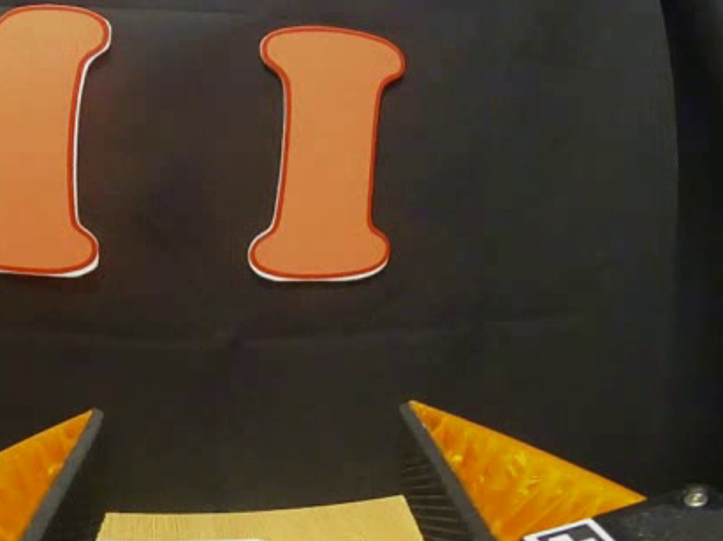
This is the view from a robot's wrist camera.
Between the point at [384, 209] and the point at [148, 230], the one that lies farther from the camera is the point at [384, 209].
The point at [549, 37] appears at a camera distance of 66 cm.
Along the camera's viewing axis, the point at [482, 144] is 64 cm out.
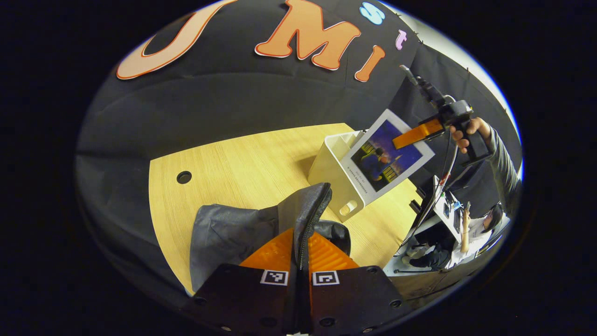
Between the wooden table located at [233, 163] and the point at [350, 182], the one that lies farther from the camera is the wooden table located at [233, 163].
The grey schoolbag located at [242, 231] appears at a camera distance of 34 cm.
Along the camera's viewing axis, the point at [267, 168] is 56 cm out.
